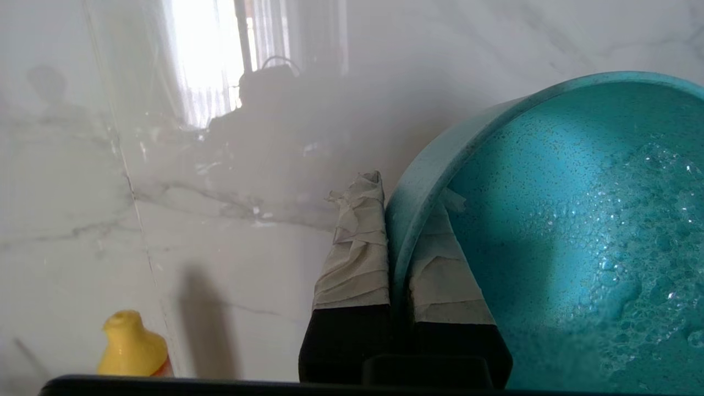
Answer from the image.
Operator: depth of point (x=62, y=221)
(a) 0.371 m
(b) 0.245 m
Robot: (a) 0.371 m
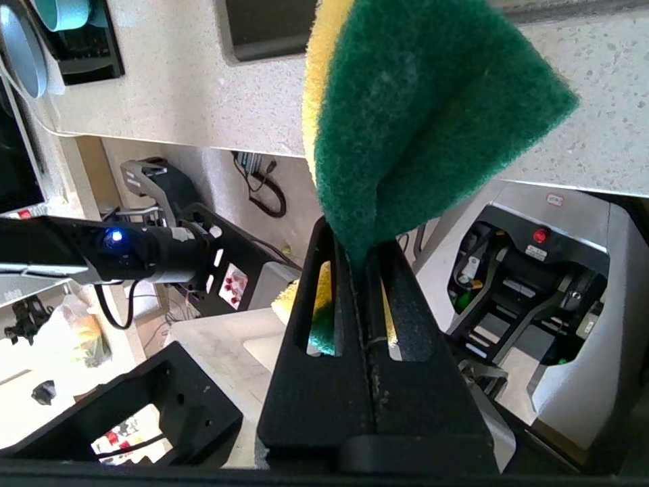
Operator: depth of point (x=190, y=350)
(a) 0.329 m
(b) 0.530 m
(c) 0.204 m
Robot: (a) 0.329 m
